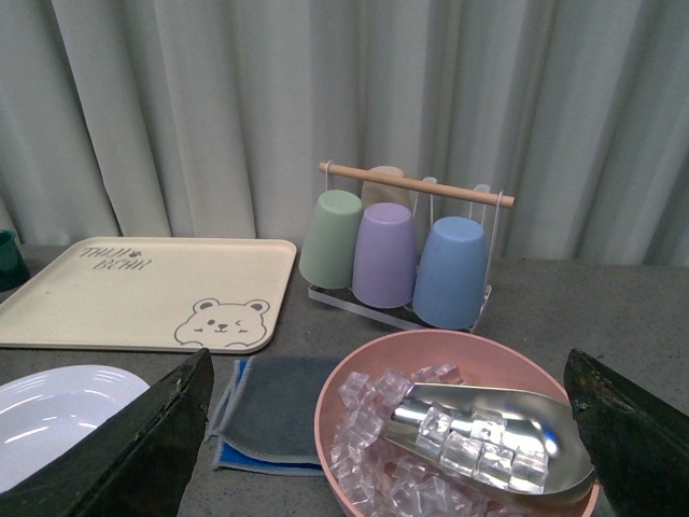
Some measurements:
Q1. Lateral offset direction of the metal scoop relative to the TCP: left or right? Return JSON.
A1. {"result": "right"}

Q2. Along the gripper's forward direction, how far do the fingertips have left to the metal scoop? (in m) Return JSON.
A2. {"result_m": 0.132}

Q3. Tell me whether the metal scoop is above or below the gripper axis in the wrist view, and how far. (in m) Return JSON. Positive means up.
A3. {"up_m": -0.184}

